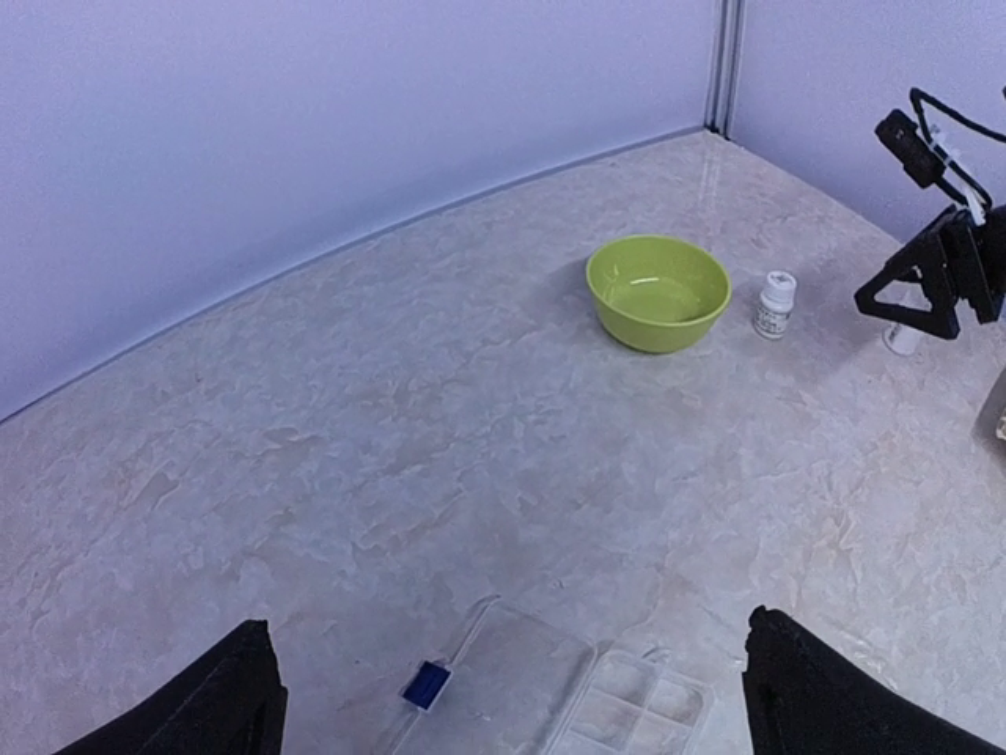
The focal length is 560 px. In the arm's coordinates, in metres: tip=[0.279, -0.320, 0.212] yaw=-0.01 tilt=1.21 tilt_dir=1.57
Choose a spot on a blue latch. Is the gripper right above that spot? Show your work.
Blue latch: at (422, 685)
Where the gripper would land: (527, 750)
Error right in the image: about -0.056 m
Error up in the image: about 0.036 m
Image right, in the arm's axes = (cos(yaw), sin(yaw)) = (cos(-0.01), sin(-0.01)) = (1.000, -0.010)
Image up, in the arm's axes = (-sin(yaw), cos(yaw)) = (0.010, 1.000)
Move = error right * image right + error up * image up = -0.056 * (1.000, -0.010) + 0.036 * (0.010, 1.000) = (-0.056, 0.037) m
Goal = tip + move = (0.279, -0.320) + (-0.056, 0.037) = (0.223, -0.283) m
Length of the move = sqrt((-0.056)^2 + 0.037^2) = 0.067 m
Lined up (within 0.02 m)? 0.067 >= 0.02, so no
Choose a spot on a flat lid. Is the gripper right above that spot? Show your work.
Flat lid: at (511, 692)
Where the gripper would land: (527, 750)
Error right in the image: about -0.008 m
Error up in the image: about 0.032 m
Image right, in the arm's axes = (cos(yaw), sin(yaw)) = (cos(-0.01), sin(-0.01)) = (1.000, -0.010)
Image up, in the arm's axes = (-sin(yaw), cos(yaw)) = (0.010, 1.000)
Move = error right * image right + error up * image up = -0.008 * (1.000, -0.010) + 0.032 * (0.010, 1.000) = (-0.008, 0.032) m
Goal = tip + move = (0.279, -0.320) + (-0.008, 0.032) = (0.271, -0.288) m
Length of the move = sqrt((-0.008)^2 + 0.032^2) = 0.033 m
Lined up (within 0.02 m)? 0.033 >= 0.02, so no
